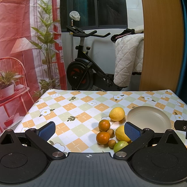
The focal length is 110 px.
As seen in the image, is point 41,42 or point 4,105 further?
point 41,42

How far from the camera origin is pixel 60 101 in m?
0.568

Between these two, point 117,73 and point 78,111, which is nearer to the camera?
point 78,111

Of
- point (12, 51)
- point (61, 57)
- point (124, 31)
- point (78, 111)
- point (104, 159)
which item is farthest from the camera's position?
point (61, 57)

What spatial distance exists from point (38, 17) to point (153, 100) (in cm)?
116.3

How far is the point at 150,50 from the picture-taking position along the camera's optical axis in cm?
64.7

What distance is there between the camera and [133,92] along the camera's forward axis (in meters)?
0.631

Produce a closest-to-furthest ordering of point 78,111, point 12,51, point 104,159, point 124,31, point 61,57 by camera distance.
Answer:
point 104,159 → point 78,111 → point 12,51 → point 124,31 → point 61,57

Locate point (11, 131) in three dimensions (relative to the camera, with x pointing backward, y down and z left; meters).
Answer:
(-0.073, 0.035, 0.075)

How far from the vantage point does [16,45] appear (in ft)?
2.153

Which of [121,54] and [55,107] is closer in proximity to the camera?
[55,107]

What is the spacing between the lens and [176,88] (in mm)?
643

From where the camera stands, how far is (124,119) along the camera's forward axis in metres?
0.424

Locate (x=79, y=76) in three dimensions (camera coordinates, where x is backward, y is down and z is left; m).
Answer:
(-1.450, -0.237, 0.186)

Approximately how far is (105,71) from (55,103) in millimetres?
1148

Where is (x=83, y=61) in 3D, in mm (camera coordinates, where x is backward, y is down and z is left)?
(-1337, -411, 132)

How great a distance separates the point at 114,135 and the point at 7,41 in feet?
3.175

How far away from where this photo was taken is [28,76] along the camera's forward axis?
0.850 metres

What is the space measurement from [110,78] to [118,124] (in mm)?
780

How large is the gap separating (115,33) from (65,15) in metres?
0.991

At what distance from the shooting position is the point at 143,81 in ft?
2.543

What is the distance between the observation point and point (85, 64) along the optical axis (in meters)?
1.329

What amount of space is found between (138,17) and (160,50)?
745 mm
